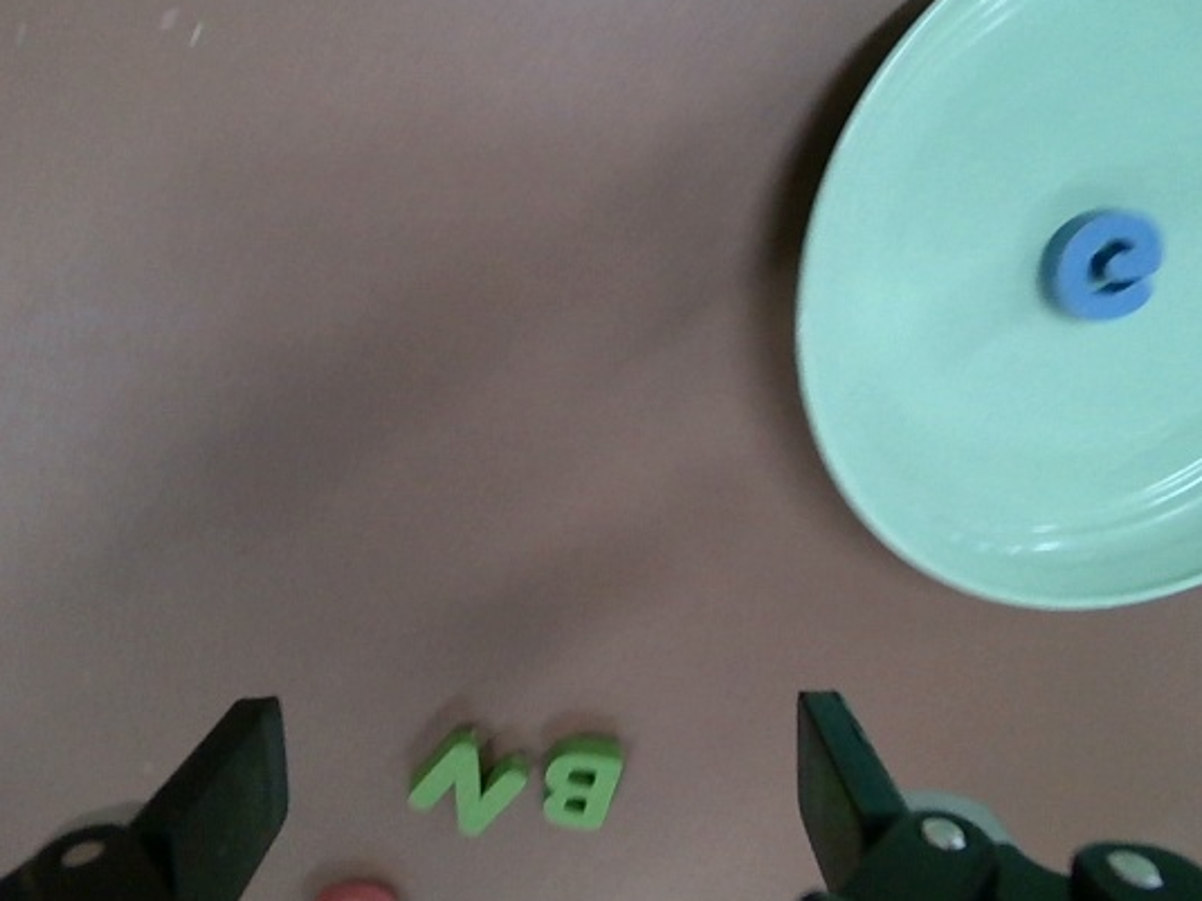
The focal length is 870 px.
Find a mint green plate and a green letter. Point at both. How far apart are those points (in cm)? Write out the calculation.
Mint green plate: pixel (1045, 457), depth ≈ 26.3 cm
Green letter: pixel (585, 765), depth ≈ 29.0 cm
Gap in the image plane ≈ 17.5 cm
Depth gap = 29.0 - 26.3 = 2.7 cm
Total distance = √(gap in the image plane² + depth gap²) = √(17.5² + 2.7²) = 17.7 cm
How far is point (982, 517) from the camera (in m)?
0.26
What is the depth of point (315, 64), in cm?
21.6
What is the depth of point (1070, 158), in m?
0.23
